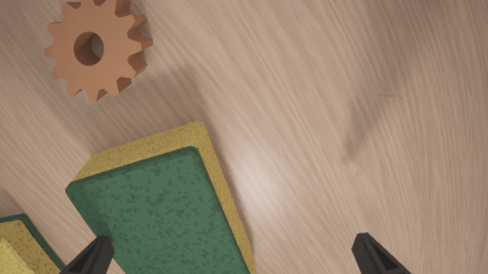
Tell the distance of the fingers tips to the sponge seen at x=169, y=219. Roughly 1.1 in.
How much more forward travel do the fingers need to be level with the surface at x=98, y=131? Approximately 1.3 in.
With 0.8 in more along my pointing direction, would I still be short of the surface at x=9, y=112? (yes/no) Yes.
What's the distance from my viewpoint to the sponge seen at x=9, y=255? Maybe 5.2 in.
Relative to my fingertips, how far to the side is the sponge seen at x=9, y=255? Maybe 5.5 in to the left.
